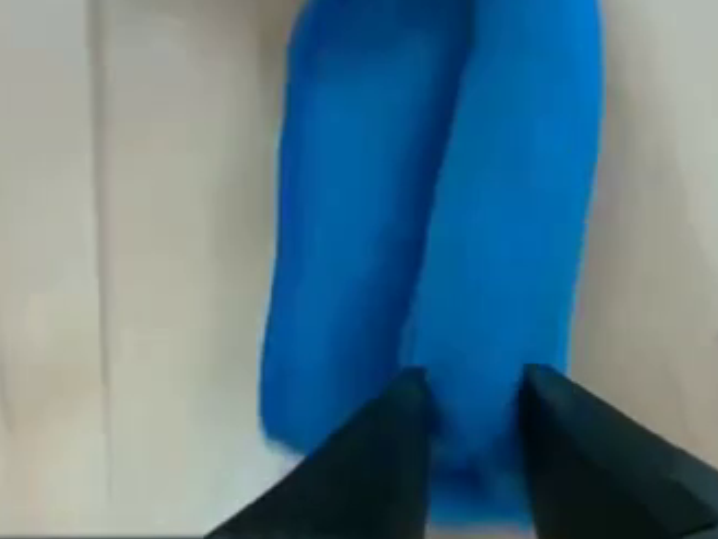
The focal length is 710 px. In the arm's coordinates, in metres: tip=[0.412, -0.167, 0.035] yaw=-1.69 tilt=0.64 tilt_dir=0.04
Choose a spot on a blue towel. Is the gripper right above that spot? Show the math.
Blue towel: at (364, 290)
Where the gripper would land: (468, 399)
Error right in the picture ≈ -0.021 m
Error up in the picture ≈ 0.024 m
Picture right, in the arm's axes = (cos(yaw), sin(yaw)) = (cos(-1.69), sin(-1.69)) = (-0.119, -0.993)
Picture up, in the arm's axes = (-sin(yaw), cos(yaw)) = (0.993, -0.119)
Move = error right · picture right + error up · picture up = -0.021 · (-0.119, -0.993) + 0.024 · (0.993, -0.119) = (0.026, 0.018) m
Target = tip + move = (0.412, -0.167) + (0.026, 0.018) = (0.438, -0.149) m
Length of the move = √(0.026² + 0.018²) = 0.032 m
Lined up (within 0.02 m)? 0.032 ≥ 0.02, so no
